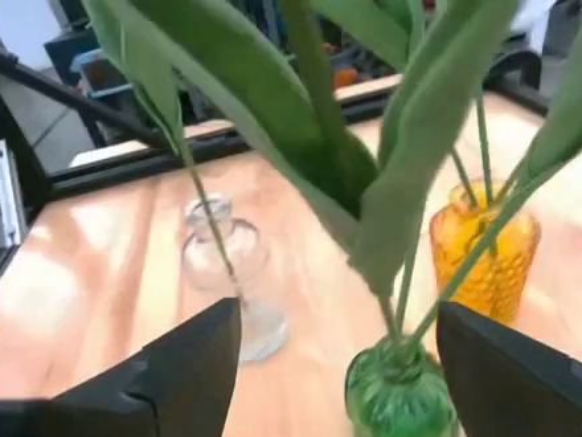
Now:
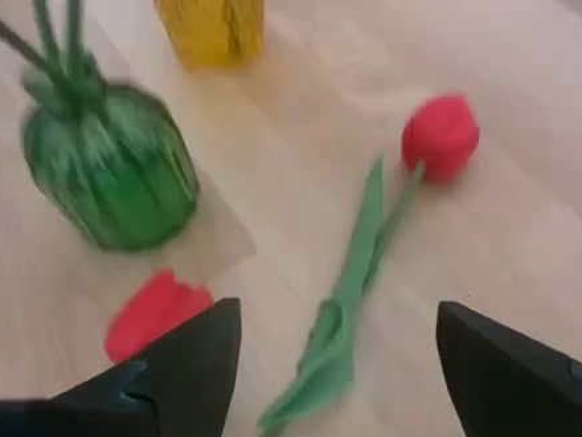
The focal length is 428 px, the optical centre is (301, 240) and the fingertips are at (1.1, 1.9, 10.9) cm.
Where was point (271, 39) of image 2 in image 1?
[525, 307]
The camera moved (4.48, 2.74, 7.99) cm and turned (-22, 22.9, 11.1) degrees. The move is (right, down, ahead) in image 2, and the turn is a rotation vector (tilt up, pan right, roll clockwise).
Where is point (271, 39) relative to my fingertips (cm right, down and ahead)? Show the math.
Match in image 1: (525, 307)
Lens distortion: small
Corrected for the turn = (525, 307) rotated by (22, -22.9, -11.1) degrees = (331, 116)
Shift in y = 116 - 39 = 77 px
Pixels from centre = 116 - 240 = -124 px
Depth = (focal length × move down - pixels from centre × move ahead) / shift = (428 × 2.74 - (-124) × 7.99) / 77 = (1172.72 - (-990.76)) / 77 = 2163.48 / 77 = 28.1 cm
Right of the camera = (x - centre x) × depth / focal length = (271 - 301) × 28.1 / 428 = -2.0 cm
Down from the camera = (y - centre y) × depth / focal length = (39 - 240) × 28.1 / 428 = -13.2 cm
From the fingertips = (right, down, depth) - fingertips = (-2.0, -13.2, 28.1) - (1.1, 1.9, 10.9) = (-3.1, -15.1, 17.2) cm
If I closed now, would that point be between the fingertips? no
